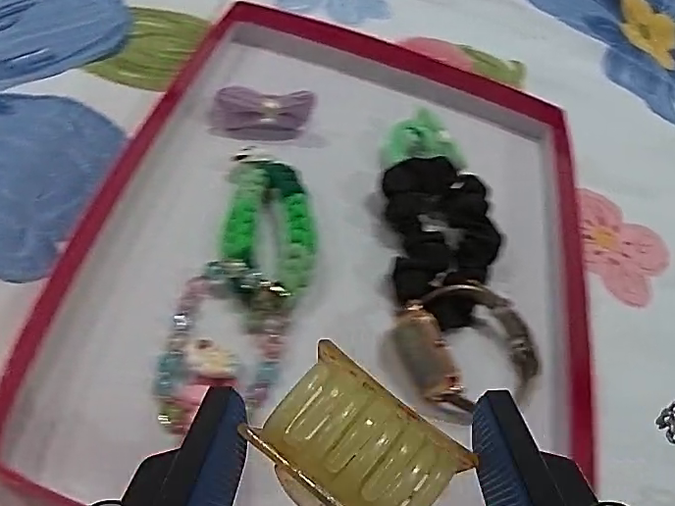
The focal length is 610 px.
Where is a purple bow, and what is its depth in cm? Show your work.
Position in the image: (241, 112)
Edge pixels: (213, 109), (309, 117)
Size in the image = √((309 − 213)² + (117 − 109)²) = 96 px
Actual size ≈ 5.0 cm
Distance from the camera = focal length × actual size ÷ size in the image = 610 × 5.0 ÷ 96 = 31.8 cm
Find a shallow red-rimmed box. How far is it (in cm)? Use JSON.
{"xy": [68, 430], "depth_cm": 18.9}
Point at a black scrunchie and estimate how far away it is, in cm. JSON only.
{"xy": [438, 210], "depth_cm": 29.0}
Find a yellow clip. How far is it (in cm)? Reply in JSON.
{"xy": [356, 457], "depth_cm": 11.2}
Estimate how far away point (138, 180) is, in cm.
25.6
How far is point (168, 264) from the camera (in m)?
0.242
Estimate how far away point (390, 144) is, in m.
0.314
